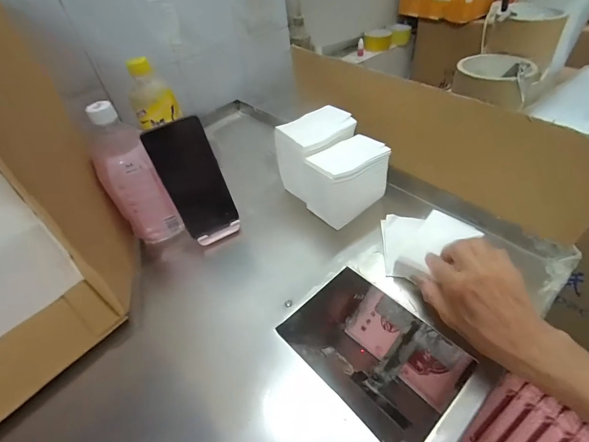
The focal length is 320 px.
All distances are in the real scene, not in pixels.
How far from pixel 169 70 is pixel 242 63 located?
182mm

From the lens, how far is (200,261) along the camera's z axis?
1.607 ft

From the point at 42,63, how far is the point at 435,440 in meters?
0.73

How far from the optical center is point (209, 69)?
69.0 centimetres

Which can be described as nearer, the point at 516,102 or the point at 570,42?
the point at 516,102

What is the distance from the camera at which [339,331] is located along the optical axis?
0.50 metres

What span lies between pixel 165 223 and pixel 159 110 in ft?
0.55

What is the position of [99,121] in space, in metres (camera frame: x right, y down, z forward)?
(-0.240, -0.122, 0.389)

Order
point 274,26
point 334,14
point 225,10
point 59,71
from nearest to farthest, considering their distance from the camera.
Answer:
point 59,71, point 225,10, point 274,26, point 334,14

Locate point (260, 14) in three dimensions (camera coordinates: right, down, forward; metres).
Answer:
(-0.077, -0.471, 0.720)

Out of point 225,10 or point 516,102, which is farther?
point 225,10

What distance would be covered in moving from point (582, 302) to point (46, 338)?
30.40 inches

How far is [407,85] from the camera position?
1.384 ft

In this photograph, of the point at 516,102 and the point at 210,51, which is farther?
the point at 210,51

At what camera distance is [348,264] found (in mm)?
417

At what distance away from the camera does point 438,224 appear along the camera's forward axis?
0.41 m

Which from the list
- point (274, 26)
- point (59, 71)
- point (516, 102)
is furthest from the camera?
point (274, 26)

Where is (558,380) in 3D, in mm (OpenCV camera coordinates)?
(211, 128, 253)

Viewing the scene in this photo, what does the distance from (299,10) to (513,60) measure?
66.5cm

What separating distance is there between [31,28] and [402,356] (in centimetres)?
74.9

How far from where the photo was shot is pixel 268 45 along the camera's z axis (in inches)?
30.17

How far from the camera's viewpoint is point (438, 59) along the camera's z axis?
1.07m

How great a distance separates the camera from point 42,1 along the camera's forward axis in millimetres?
482
